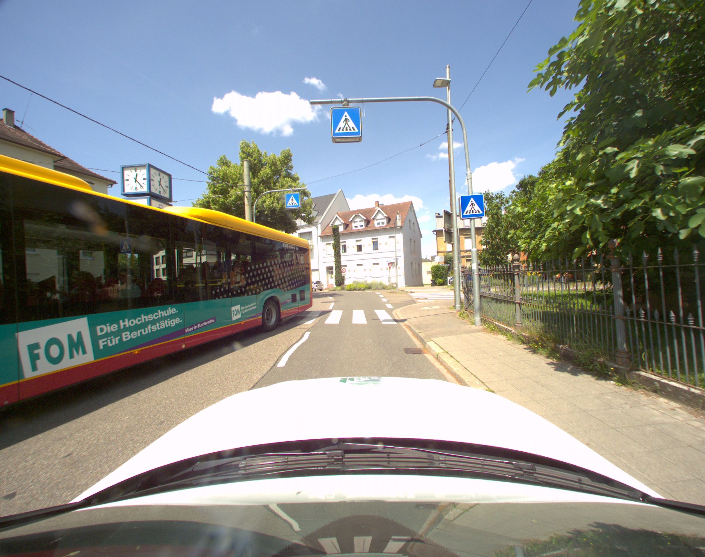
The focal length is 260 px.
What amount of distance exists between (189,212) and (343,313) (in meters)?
7.30

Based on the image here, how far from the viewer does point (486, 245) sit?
10977 mm

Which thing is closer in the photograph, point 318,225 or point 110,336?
point 110,336

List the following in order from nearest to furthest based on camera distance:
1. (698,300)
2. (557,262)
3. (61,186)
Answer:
(61,186)
(557,262)
(698,300)

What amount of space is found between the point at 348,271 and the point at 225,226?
1341 inches

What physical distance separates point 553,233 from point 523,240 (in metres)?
1.95

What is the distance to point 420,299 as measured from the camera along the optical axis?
16.4m

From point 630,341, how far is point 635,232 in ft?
6.50

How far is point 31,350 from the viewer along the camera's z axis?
2.97m

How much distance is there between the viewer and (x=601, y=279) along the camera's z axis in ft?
21.1

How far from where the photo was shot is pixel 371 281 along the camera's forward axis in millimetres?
33104

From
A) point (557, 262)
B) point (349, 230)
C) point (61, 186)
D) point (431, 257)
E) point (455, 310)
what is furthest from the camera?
point (431, 257)

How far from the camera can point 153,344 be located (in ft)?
14.3

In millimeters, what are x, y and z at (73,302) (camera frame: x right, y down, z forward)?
(-4386, 394, 4077)

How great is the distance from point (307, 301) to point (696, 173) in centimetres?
970

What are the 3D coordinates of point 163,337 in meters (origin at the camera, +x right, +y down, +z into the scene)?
(-3.31, 1.02, 4.50)

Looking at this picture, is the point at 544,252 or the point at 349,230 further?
the point at 349,230

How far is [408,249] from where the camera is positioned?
39.0 m

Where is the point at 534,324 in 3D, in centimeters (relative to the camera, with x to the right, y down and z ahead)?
(364, 96, 543)

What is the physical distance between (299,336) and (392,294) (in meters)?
13.5

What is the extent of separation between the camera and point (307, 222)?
20353 mm

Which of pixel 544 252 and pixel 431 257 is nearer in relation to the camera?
pixel 544 252

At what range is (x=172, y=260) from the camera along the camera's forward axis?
651 centimetres
